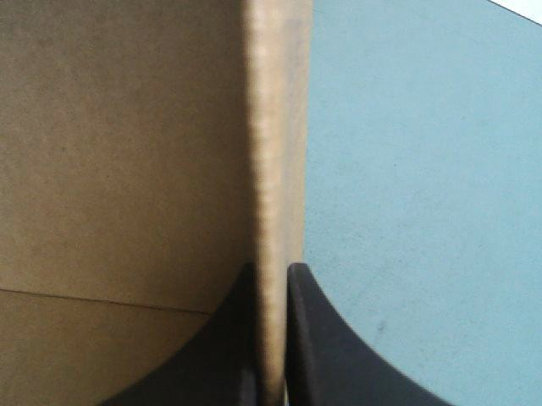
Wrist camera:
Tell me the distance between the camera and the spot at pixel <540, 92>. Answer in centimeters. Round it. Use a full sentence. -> From the lens, the spot at pixel <540, 92> is about 43 cm away.
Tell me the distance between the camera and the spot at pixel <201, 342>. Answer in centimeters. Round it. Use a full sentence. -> From the lens, the spot at pixel <201, 342> is about 8 cm away.
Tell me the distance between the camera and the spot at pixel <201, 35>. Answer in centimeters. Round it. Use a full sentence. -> From the lens, the spot at pixel <201, 35> is about 15 cm away.
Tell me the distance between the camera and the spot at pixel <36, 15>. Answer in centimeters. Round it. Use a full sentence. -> From the lens, the spot at pixel <36, 15> is about 15 cm away.
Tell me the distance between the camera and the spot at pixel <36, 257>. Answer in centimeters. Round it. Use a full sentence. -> From the lens, the spot at pixel <36, 257> is about 18 cm away.
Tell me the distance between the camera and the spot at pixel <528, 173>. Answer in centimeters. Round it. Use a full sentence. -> From the lens, the spot at pixel <528, 173> is about 41 cm away.
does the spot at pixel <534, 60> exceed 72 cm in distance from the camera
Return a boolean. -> False
